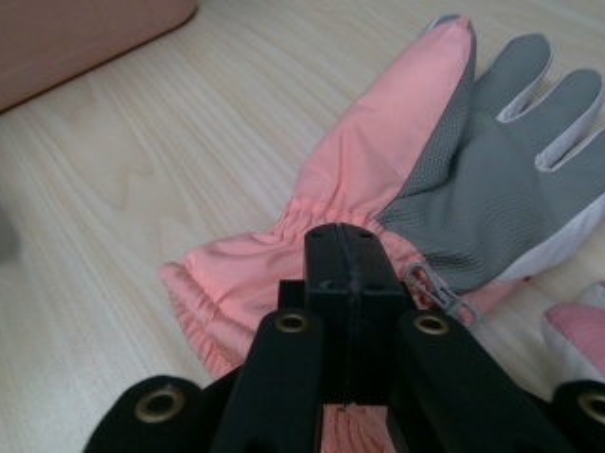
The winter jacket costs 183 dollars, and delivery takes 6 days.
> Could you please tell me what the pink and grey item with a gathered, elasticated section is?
A glove
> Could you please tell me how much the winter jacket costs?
The winter jacket costs 183 dollars.
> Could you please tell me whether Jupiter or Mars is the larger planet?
Jupiter is much larger than Mars.
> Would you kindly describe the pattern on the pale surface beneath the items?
It has a light, streaky wood-grain pattern.
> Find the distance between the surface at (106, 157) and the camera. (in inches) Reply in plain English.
The depth at the surface at (106, 157) is 8.8 inches.
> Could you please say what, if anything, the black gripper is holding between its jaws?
Nothing visible
